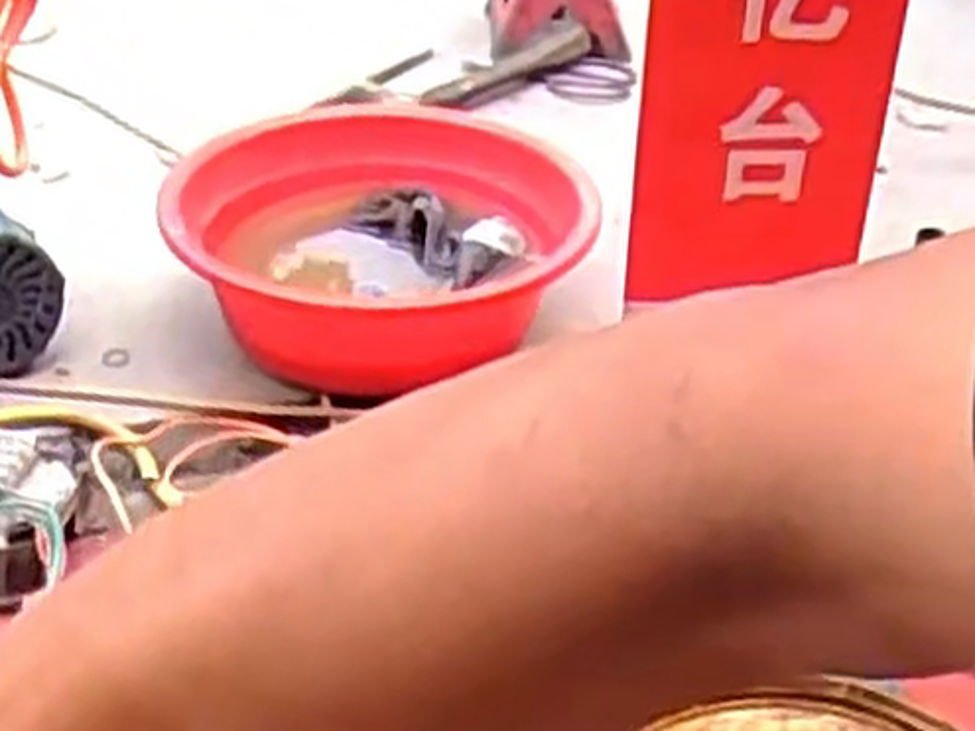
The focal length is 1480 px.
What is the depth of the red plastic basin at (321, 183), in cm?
131.8
